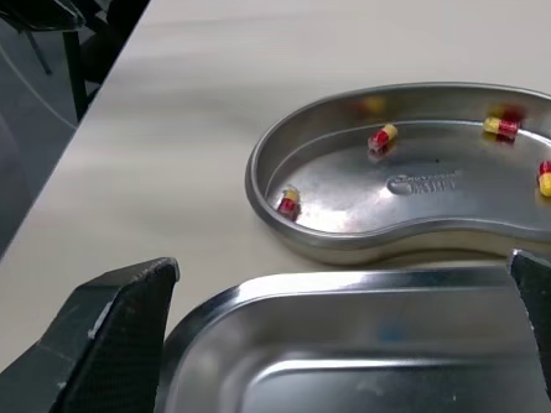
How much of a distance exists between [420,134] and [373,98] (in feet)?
0.112

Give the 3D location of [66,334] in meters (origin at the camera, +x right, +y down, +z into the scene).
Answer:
(-0.028, 0.017, 0.066)

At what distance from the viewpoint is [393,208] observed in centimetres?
23.9

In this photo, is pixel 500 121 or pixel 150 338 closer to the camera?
pixel 150 338

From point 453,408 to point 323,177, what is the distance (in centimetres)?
13.6

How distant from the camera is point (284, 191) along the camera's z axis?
24.7 centimetres

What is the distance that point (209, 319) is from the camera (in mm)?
171

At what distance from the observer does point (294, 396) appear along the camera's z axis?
0.173m

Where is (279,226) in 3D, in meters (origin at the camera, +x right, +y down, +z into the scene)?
(0.002, 0.009, 0.216)

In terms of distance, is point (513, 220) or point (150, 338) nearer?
point (150, 338)

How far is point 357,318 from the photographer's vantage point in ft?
0.585

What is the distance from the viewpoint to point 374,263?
0.672 ft

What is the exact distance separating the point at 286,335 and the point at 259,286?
22 mm

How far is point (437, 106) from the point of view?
272 millimetres

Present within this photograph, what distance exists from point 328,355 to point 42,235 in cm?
16.4

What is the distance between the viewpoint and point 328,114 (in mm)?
272

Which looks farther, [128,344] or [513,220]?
[513,220]

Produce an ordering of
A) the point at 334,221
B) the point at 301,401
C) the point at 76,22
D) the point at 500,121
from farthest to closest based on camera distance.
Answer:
the point at 500,121, the point at 334,221, the point at 301,401, the point at 76,22

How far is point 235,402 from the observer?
17.1 centimetres

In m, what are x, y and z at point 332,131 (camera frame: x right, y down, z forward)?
(0.032, -0.042, 0.276)

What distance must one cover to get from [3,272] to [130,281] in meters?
0.194

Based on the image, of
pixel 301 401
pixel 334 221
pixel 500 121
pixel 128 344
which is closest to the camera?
pixel 128 344

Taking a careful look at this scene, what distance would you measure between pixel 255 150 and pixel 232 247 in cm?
5.1
